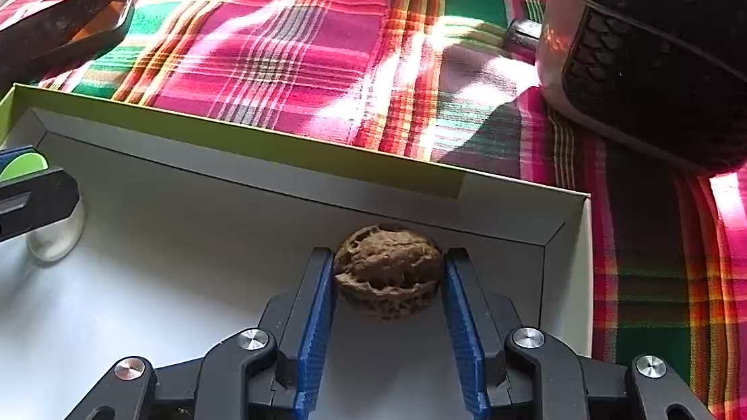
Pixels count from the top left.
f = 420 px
Q: If you faced the camera, which of your ears, right or left, would be nearer to the phone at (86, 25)?
A: right
Q: If sunlight bounced off a mirror at the walnut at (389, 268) and landed on the phone, which way in the frame would the reflected light travel, left or right?
A: left
Q: Pulled directly away from the camera, would the phone lead the way ahead of the walnut?
A: yes
Q: Sliding a ruler held flat across the picture from its top edge downward, which of the walnut or the phone does the ruler reach first?
A: the phone
